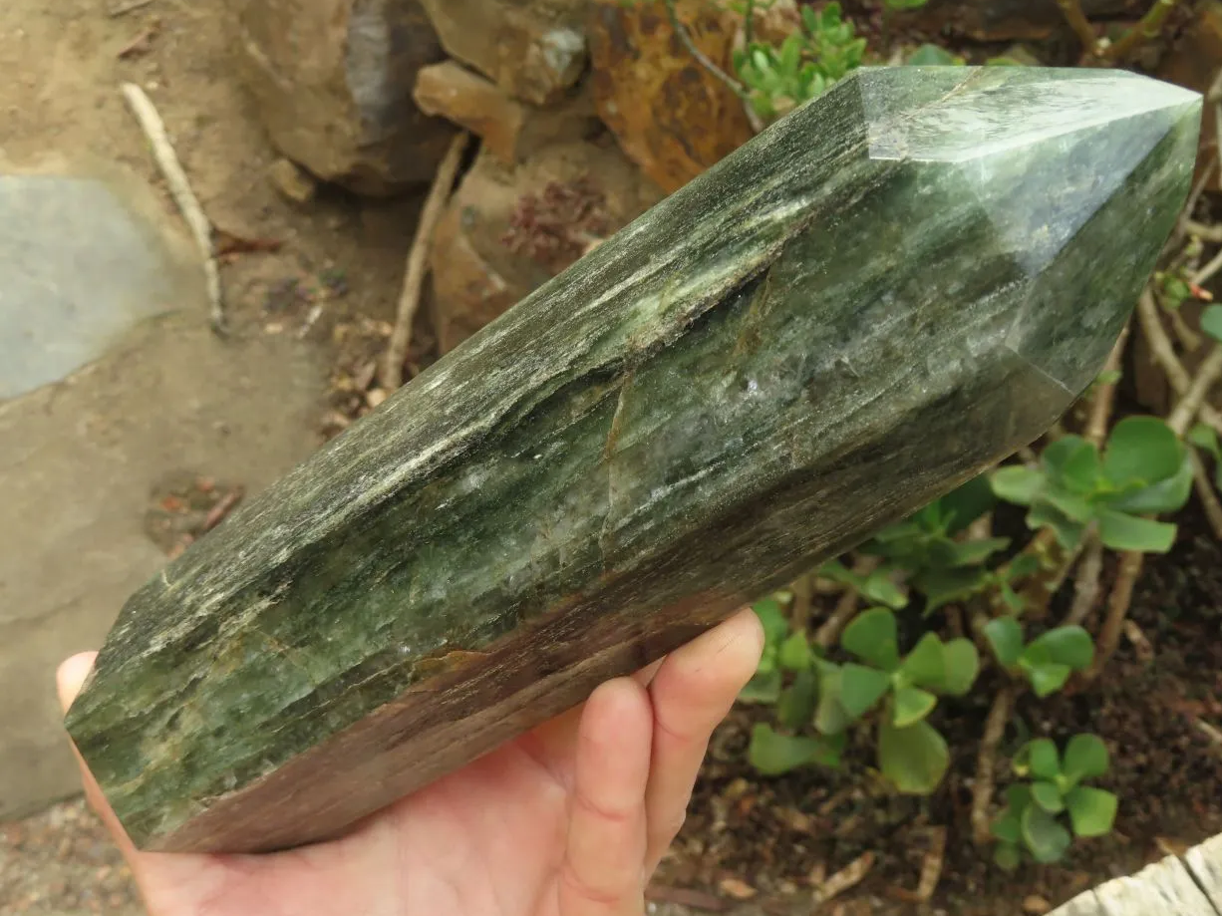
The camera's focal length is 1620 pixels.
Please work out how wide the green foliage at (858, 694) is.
116mm.

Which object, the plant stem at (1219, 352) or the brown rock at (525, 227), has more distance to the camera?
The brown rock.

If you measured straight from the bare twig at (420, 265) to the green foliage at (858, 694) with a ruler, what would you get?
481mm.

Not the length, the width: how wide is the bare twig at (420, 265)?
11mm.

